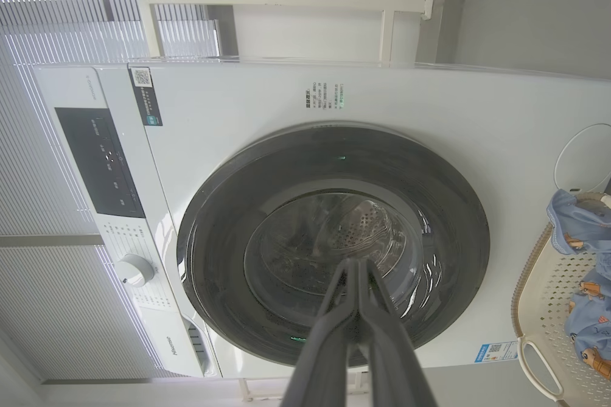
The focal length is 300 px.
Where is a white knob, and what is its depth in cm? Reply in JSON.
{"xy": [133, 269], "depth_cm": 45.6}
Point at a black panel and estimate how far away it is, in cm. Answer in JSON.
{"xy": [100, 160], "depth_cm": 37.8}
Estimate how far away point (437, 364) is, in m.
0.646
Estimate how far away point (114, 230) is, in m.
0.440
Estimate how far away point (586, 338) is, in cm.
42.3
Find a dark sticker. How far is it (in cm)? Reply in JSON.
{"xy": [146, 93], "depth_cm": 33.9}
